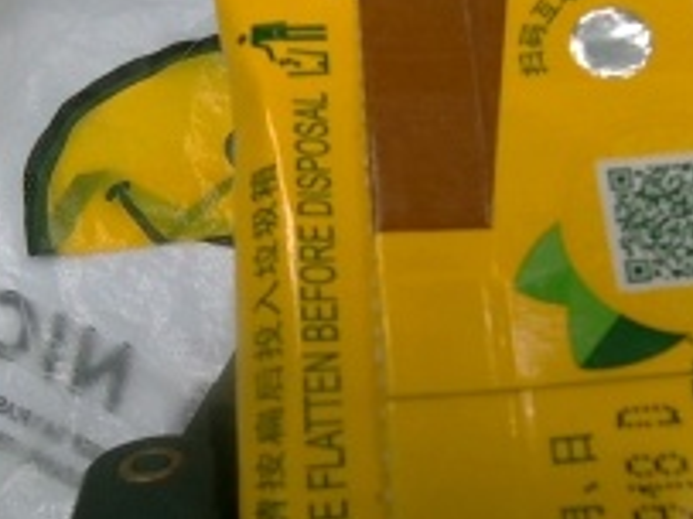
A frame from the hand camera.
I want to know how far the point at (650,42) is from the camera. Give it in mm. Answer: Roughly 67 millimeters.
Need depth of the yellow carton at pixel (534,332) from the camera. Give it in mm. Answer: Roughly 63 millimeters.
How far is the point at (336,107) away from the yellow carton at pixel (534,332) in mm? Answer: Roughly 29 millimeters.
